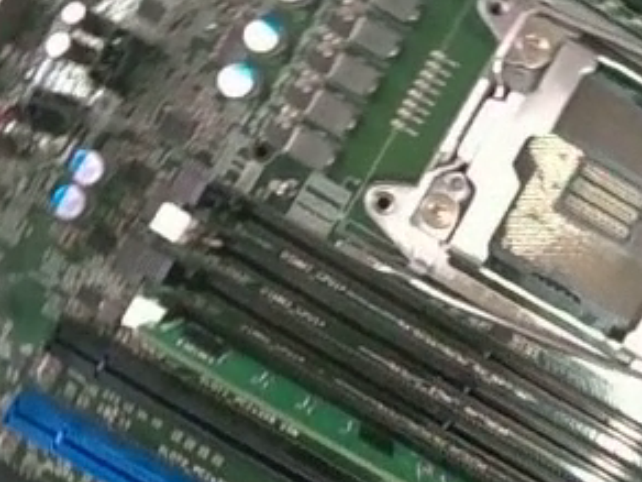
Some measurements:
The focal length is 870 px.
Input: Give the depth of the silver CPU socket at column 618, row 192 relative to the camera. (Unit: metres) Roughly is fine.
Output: 0.21
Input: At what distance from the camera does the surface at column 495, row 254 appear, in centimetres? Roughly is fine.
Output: 21
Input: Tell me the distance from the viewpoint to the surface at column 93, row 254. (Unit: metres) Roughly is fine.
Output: 0.22
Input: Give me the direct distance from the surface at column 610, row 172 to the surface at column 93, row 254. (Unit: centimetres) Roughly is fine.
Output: 13
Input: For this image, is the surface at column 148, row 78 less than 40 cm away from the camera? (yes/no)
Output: yes
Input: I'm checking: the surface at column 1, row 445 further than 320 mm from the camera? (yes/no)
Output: no
